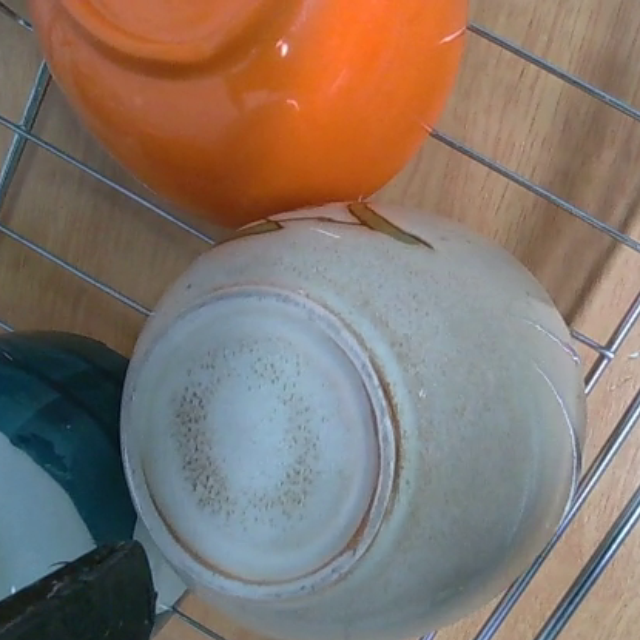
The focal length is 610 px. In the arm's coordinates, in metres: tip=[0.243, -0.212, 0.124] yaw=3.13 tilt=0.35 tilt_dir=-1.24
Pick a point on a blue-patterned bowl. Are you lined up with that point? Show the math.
Blue-patterned bowl: at (19, 474)
Where the gripper would land: (418, 540)
Gap right in the picture ~ -0.099 m
Gap up in the picture ~ 0.002 m
Picture right, in the arm's axes = (cos(yaw), sin(yaw)) = (cos(3.13), sin(3.13)) = (-1.000, 0.012)
Picture up, in the arm's axes = (-sin(yaw), cos(yaw)) = (-0.012, -1.000)
Move = gap right * picture right + gap up * picture up = -0.099 * (-1.000, 0.012) + 0.002 * (-0.012, -1.000) = (0.099, -0.003) m
Target = tip + move = (0.243, -0.212) + (0.099, -0.003) = (0.342, -0.215) m
Distance to move = sqrt(0.099**2 + (-0.003)**2) = 0.099 m
Lined up (within 0.02 m)? 0.099 >= 0.02, so no
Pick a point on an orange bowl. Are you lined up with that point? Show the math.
Orange bowl: at (249, 108)
Where the gripper would land: (418, 540)
Gap right in the picture ~ -0.042 m
Gap up in the picture ~ 0.086 m
Picture right, in the arm's axes = (cos(yaw), sin(yaw)) = (cos(3.13), sin(3.13)) = (-1.000, 0.012)
Picture up, in the arm's axes = (-sin(yaw), cos(yaw)) = (-0.012, -1.000)
Move = gap right * picture right + gap up * picture up = -0.042 * (-1.000, 0.012) + 0.086 * (-0.012, -1.000) = (0.041, -0.087) m
Target = tip + move = (0.243, -0.212) + (0.041, -0.087) = (0.284, -0.299) m
Distance to move = sqrt(0.041**2 + (-0.087)**2) = 0.096 m
Lined up (within 0.02 m)? 0.096 >= 0.02, so no
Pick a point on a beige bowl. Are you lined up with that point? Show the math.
Beige bowl: at (352, 415)
Where the gripper would land: (418, 540)
Gap right in the picture ~ -0.011 m
Gap up in the picture ~ 0.023 m
Picture right, in the arm's axes = (cos(yaw), sin(yaw)) = (cos(3.13), sin(3.13)) = (-1.000, 0.012)
Picture up, in the arm's axes = (-sin(yaw), cos(yaw)) = (-0.012, -1.000)
Move = gap right * picture right + gap up * picture up = -0.011 * (-1.000, 0.012) + 0.023 * (-0.012, -1.000) = (0.011, -0.023) m
Target = tip + move = (0.243, -0.212) + (0.011, -0.023) = (0.254, -0.235) m
Distance to move = sqrt(0.011**2 + (-0.023)**2) = 0.025 m
Lined up (within 0.02 m)? 0.025 >= 0.02, so no
